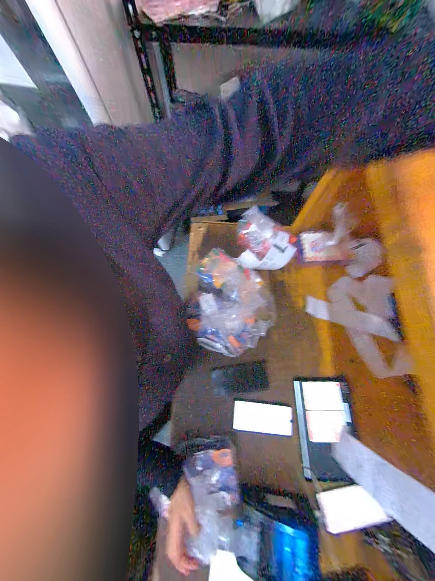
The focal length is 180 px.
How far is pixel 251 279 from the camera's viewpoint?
0.553 meters

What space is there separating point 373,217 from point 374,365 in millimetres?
451

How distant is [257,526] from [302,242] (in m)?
0.728

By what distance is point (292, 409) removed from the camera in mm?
532

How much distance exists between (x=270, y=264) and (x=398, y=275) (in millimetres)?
396

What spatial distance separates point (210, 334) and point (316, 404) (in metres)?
0.371

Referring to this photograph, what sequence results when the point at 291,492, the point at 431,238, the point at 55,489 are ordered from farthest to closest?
the point at 431,238 → the point at 291,492 → the point at 55,489

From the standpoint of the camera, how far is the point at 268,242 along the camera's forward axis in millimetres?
607

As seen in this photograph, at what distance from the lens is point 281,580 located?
0.350 metres

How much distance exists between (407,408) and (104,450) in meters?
0.712

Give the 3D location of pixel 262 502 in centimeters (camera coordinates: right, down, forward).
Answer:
(10.2, 48.4, 42.3)

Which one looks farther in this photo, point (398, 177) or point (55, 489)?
point (398, 177)

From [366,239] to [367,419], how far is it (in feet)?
1.737

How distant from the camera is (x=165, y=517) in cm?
35.0

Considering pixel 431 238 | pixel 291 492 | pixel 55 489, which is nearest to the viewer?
pixel 55 489

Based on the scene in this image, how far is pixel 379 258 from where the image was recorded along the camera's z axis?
59.7cm

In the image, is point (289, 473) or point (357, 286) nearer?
point (289, 473)

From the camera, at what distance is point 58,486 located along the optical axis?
88mm

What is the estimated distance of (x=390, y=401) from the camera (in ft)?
1.669

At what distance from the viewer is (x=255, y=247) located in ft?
2.055

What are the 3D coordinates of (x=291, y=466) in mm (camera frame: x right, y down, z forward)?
(186, 444, 467)

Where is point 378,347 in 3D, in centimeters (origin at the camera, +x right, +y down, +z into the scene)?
(50.7, 17.9, 58.1)

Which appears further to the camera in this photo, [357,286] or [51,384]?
[357,286]
